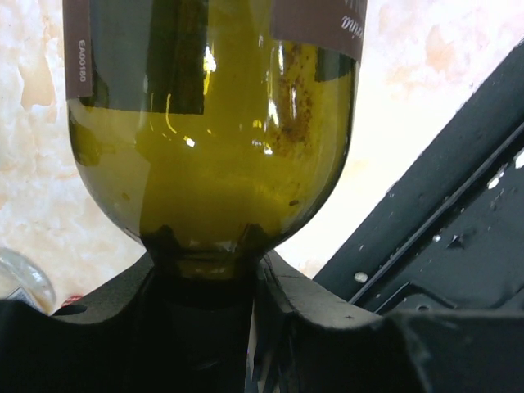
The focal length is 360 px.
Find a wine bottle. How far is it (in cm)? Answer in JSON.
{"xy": [211, 82], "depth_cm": 6.9}
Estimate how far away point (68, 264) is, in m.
0.307
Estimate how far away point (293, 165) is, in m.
0.080
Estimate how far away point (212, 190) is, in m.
0.077
